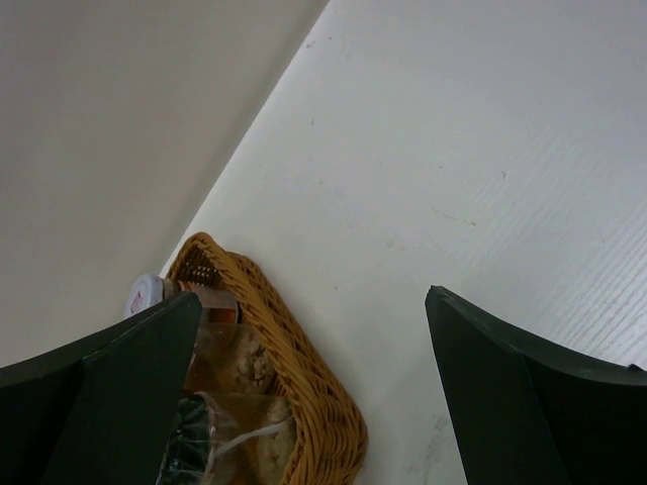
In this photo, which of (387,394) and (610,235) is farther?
(387,394)

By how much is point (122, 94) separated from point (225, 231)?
0.218 meters

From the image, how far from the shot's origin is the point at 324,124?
431mm

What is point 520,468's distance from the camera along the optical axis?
78 millimetres

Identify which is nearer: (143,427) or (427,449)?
(143,427)

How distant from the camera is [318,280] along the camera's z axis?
35.3cm

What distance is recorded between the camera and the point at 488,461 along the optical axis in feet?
0.306

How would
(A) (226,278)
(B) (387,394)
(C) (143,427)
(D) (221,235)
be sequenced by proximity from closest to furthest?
(C) (143,427) < (B) (387,394) < (A) (226,278) < (D) (221,235)

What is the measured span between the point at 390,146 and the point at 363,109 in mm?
68

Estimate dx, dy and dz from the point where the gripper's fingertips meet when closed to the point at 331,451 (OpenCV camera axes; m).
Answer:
(0.008, 0.102, 0.084)

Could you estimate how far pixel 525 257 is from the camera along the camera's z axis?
0.763 feet

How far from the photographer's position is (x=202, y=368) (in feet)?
1.318

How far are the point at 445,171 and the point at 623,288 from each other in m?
0.139

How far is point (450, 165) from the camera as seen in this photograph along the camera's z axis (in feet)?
0.961

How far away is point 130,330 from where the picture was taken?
0.333ft

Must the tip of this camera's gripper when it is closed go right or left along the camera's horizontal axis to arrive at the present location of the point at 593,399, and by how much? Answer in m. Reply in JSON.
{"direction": "right", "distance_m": 0.043}

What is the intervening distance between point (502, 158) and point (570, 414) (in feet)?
0.768

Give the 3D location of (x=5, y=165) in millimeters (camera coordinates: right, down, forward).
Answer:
(-395, -100, 486)

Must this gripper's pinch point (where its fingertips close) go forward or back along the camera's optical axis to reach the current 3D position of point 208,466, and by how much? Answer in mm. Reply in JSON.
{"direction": "forward", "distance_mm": 70}

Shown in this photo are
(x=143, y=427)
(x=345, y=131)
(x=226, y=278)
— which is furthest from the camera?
(x=345, y=131)

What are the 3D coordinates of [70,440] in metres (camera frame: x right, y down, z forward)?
(-0.048, 0.037, 0.075)

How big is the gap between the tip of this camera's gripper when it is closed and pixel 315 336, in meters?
0.191

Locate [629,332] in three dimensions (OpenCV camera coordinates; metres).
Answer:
(0.144, 0.041, 0.186)

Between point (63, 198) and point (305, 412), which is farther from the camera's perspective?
point (63, 198)

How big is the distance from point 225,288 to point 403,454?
26.4cm

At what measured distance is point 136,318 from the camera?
11.1 cm

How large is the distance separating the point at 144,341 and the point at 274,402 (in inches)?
7.46
